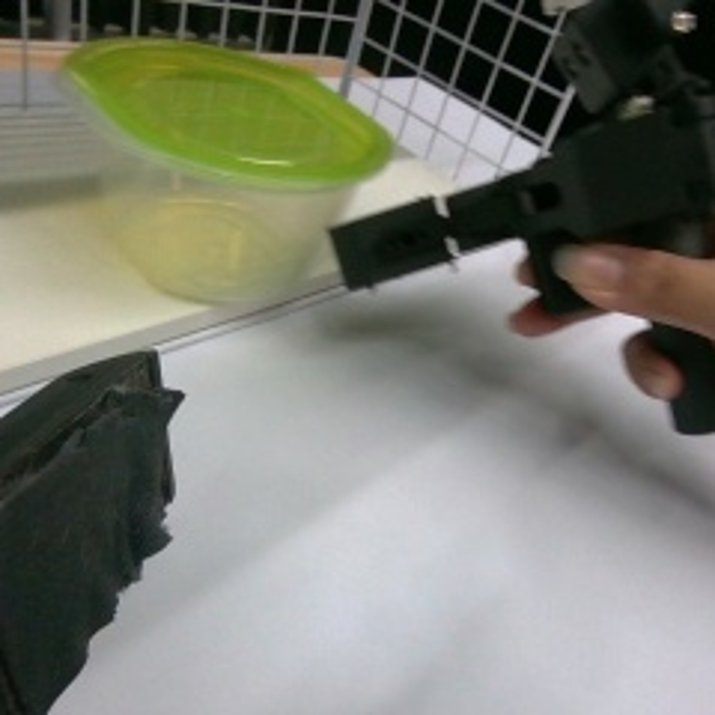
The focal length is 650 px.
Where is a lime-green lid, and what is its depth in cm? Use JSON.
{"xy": [227, 114], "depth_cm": 23.9}
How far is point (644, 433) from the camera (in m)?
0.29
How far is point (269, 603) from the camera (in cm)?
17.0
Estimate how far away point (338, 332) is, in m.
0.27
